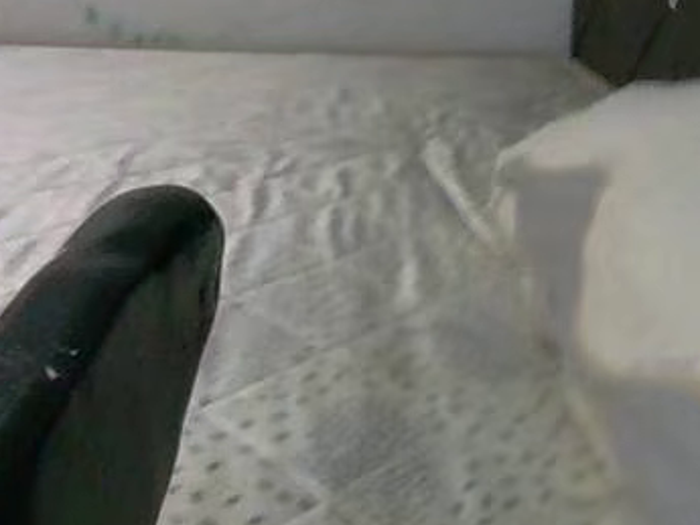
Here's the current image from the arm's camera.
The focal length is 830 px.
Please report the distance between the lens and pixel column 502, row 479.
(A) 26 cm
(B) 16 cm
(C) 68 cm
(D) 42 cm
(D)
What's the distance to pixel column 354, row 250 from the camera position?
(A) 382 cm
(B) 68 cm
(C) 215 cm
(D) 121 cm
(B)
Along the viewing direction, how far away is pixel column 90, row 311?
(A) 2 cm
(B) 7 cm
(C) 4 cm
(B)
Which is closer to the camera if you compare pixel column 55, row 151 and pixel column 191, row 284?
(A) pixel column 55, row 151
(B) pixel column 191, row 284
(B)
